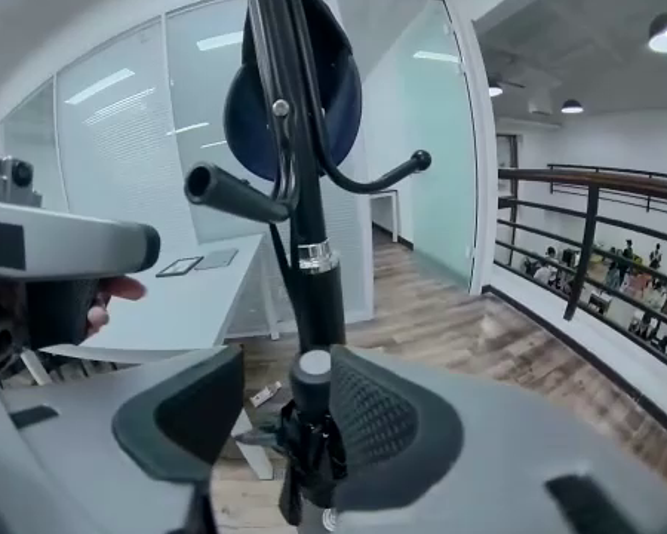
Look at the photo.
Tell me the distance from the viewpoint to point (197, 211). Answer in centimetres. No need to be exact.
115

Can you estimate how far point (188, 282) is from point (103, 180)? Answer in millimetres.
1182

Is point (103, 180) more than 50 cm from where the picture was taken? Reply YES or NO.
YES

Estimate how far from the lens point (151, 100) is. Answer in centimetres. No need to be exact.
82

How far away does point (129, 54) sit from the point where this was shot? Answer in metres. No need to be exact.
0.63

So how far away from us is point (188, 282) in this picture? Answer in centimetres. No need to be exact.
70

